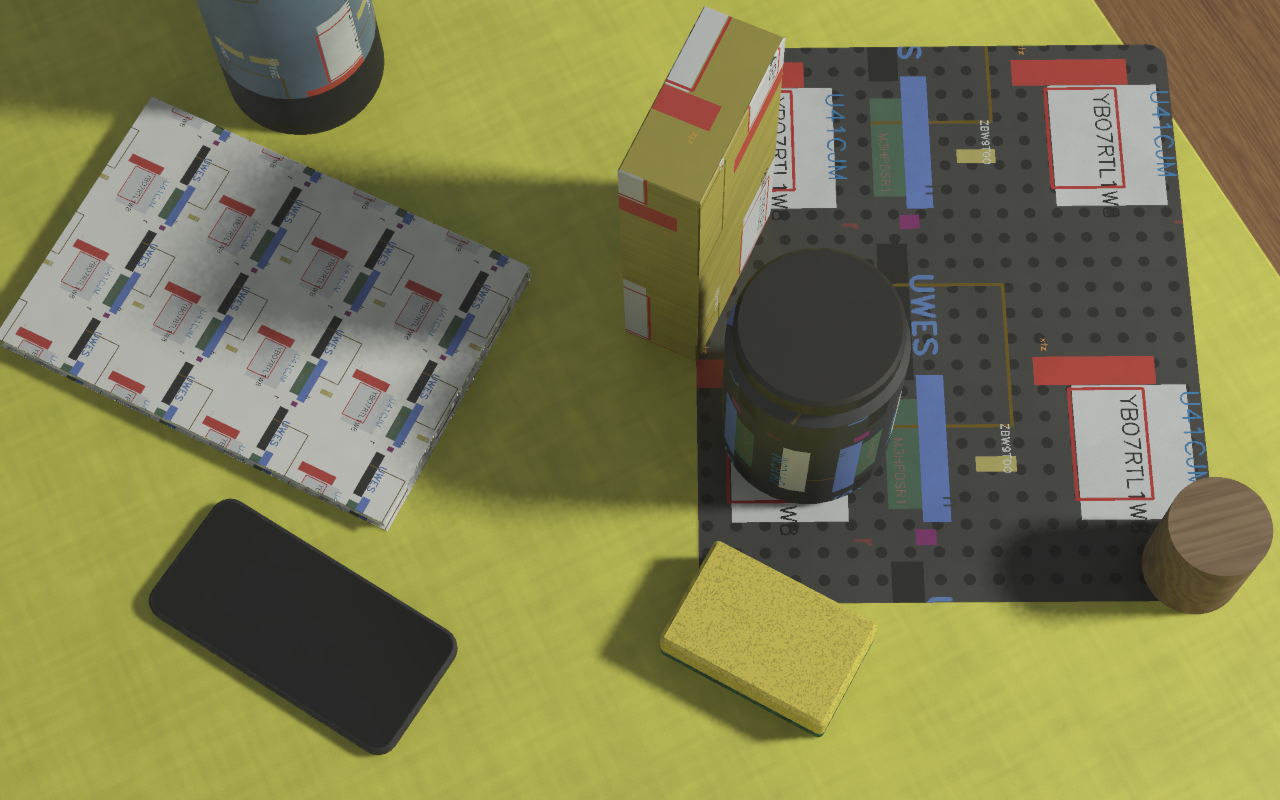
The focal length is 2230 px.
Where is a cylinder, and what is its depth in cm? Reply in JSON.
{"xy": [1207, 545], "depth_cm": 106.0}
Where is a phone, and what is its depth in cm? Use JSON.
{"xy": [304, 626], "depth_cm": 111.1}
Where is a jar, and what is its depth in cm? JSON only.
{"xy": [813, 375], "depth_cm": 102.1}
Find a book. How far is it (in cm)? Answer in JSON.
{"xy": [267, 311], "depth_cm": 117.0}
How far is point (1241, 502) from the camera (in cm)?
106.8
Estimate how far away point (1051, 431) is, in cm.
115.2
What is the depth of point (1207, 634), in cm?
111.1
